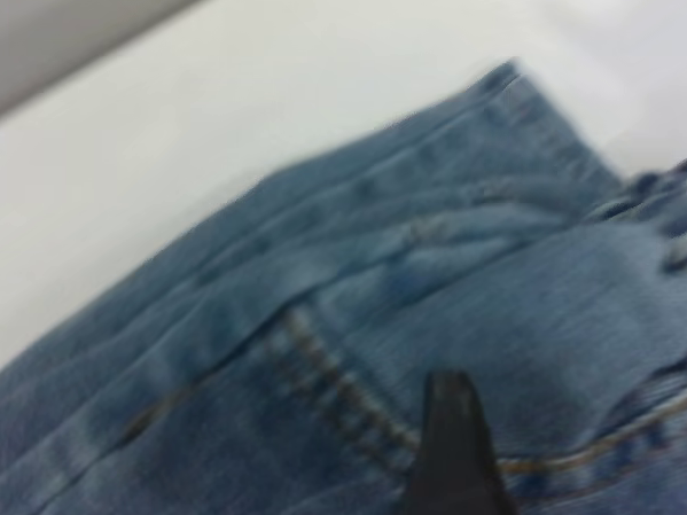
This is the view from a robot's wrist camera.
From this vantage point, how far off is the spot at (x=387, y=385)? 21.9 cm
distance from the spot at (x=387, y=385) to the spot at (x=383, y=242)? 5.0 cm
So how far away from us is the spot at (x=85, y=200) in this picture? 23.8 cm
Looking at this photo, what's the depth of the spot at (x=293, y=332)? 22.5 cm
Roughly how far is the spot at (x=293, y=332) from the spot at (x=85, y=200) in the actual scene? 8.4 cm
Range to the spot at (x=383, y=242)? 23.9 cm
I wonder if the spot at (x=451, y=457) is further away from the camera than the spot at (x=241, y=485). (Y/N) N
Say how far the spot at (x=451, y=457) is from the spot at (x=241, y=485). 12.7 cm
